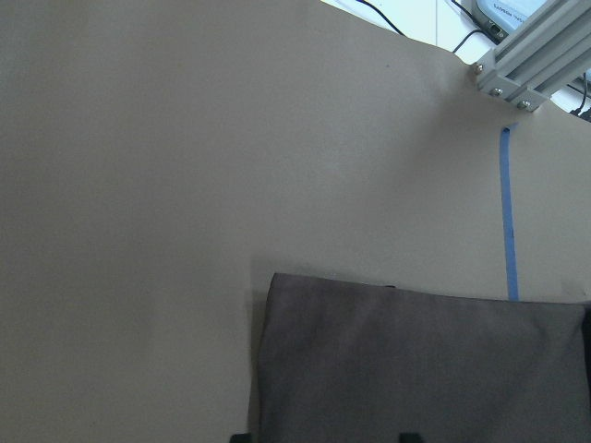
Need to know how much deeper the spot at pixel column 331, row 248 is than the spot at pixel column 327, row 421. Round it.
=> 4cm
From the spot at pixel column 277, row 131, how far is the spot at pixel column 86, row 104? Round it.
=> 12cm
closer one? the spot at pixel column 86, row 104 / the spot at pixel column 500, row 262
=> The spot at pixel column 86, row 104
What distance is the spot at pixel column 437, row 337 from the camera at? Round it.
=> 29cm
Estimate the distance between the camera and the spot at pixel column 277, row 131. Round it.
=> 30cm
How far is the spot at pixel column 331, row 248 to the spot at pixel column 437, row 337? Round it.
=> 9cm
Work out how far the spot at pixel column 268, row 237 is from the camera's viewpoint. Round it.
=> 27cm
